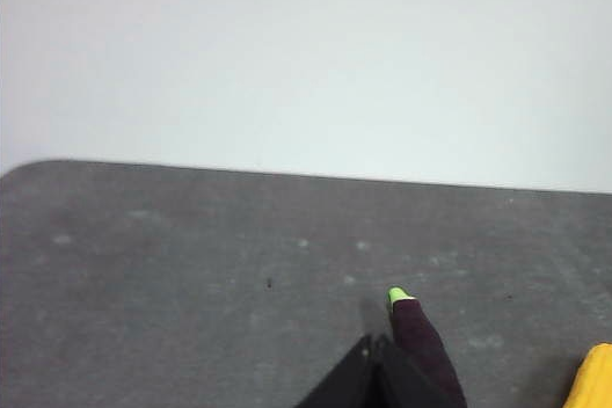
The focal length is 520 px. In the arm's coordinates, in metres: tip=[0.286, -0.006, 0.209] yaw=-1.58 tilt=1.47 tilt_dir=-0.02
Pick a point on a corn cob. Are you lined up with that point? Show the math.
Corn cob: pixel (596, 400)
Spot straight below the gripper: below the picture
Offset right in the picture ≈ 0.166 m
Offset up in the picture ≈ 0.164 m
Picture right, in the arm's axes = (cos(yaw), sin(yaw)) = (cos(-1.58), sin(-1.58)) = (-0.009, -1.000)
Picture up, in the arm's axes = (-sin(yaw), cos(yaw)) = (1.000, -0.009)
Move = offset right * picture right + offset up * picture up = 0.166 * (-0.009, -1.000) + 0.164 * (1.000, -0.009) = (0.163, -0.167) m
Goal = tip + move = (0.286, -0.006) + (0.163, -0.167) = (0.449, -0.173) m
Length of the move = sqrt(0.163^2 + (-0.167)^2) = 0.233 m
Lined up (within 0.02 m)? 0.233 >= 0.02, so no
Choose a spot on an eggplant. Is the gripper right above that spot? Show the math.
Eggplant: pixel (425, 345)
Spot straight below the gripper: below the picture
Offset right in the picture ≈ 0.055 m
Offset up in the picture ≈ 0.209 m
Picture right, in the arm's axes = (cos(yaw), sin(yaw)) = (cos(-1.58), sin(-1.58)) = (-0.009, -1.000)
Picture up, in the arm's axes = (-sin(yaw), cos(yaw)) = (1.000, -0.009)
Move = offset right * picture right + offset up * picture up = 0.055 * (-0.009, -1.000) + 0.209 * (1.000, -0.009) = (0.209, -0.057) m
Goal = tip + move = (0.286, -0.006) + (0.209, -0.057) = (0.495, -0.063) m
Length of the move = sqrt(0.209^2 + (-0.057)^2) = 0.217 m
Lined up (within 0.02 m)? 0.217 >= 0.02, so no
